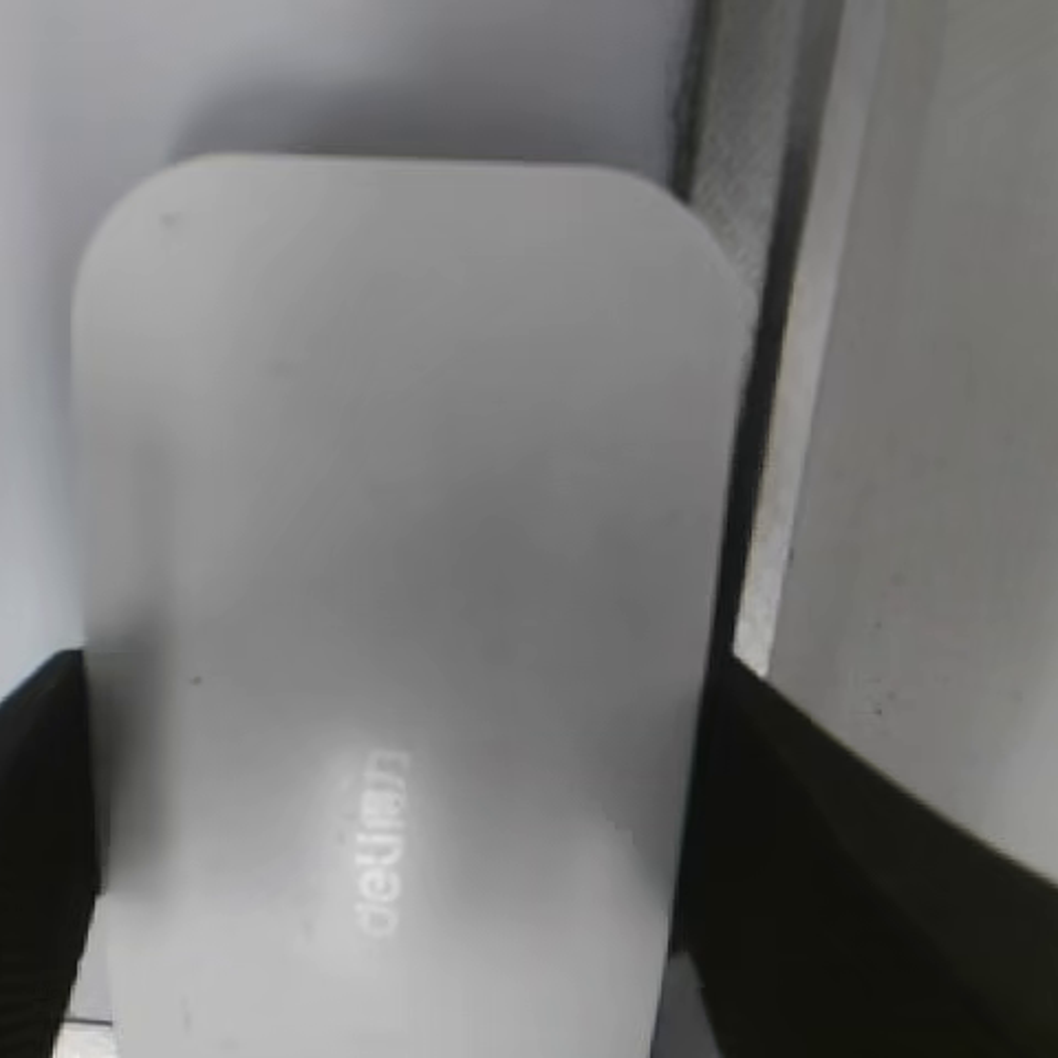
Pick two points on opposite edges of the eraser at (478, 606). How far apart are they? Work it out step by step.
Physical span ≈ 5.9 cm
Edge pixels: (87, 606), (710, 606)
Apparent span = 710 - 87 = 623 px
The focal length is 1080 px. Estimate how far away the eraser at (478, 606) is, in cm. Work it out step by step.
Depth = focal length × physical span / apparent span = 1080 × 5.9 / 623 = 10.2 cm
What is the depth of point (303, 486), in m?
0.099
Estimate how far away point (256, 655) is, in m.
0.104
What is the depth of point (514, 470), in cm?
9.9
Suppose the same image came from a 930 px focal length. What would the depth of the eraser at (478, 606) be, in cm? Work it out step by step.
Depth = focal length × physical span / apparent span = 930 × 5.9 / 623 = 8.8 cm
